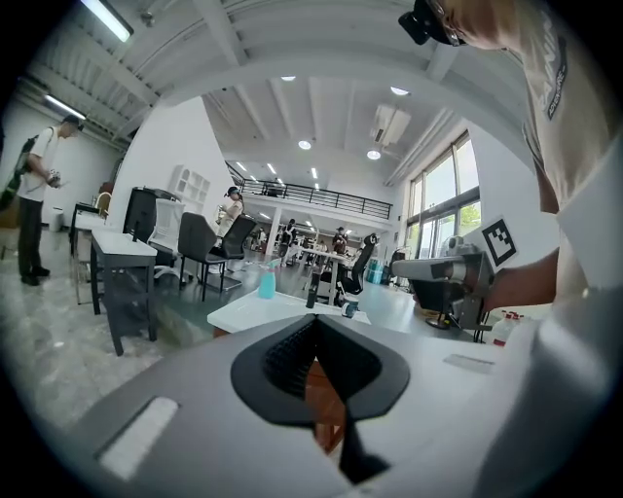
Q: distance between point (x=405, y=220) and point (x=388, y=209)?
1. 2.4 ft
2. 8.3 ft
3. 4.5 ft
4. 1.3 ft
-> 3
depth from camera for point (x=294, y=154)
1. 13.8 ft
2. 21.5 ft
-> 2
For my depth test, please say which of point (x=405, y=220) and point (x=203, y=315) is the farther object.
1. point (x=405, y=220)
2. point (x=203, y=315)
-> 1
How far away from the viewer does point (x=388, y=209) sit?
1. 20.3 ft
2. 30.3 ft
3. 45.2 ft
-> 1
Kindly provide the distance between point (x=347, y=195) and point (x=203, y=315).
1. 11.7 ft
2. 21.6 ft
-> 2
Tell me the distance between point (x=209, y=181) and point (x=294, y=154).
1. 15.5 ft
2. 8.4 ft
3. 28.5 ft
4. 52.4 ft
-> 1
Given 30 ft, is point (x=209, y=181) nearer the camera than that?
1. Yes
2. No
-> 1
